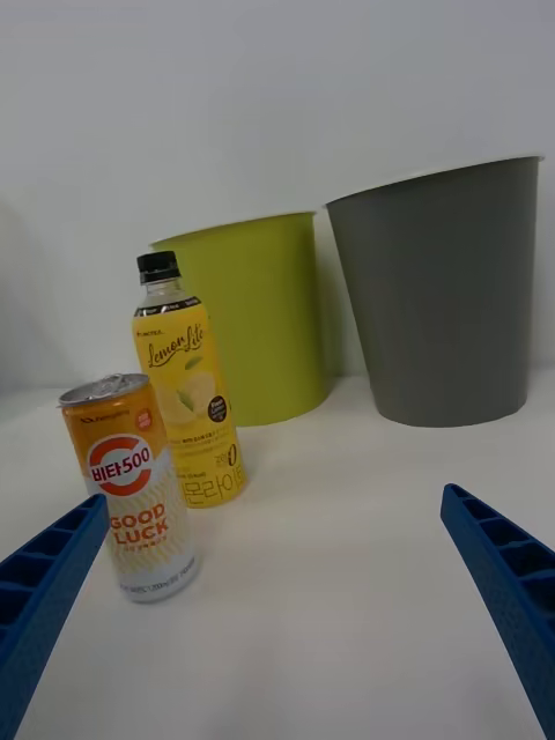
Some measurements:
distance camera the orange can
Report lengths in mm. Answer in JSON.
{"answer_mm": 254}
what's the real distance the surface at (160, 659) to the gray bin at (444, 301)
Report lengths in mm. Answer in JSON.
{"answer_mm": 338}
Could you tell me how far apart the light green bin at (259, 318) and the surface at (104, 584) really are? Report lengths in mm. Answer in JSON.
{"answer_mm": 293}
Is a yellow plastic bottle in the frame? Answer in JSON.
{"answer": true}
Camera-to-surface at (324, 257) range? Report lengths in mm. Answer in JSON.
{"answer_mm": 598}
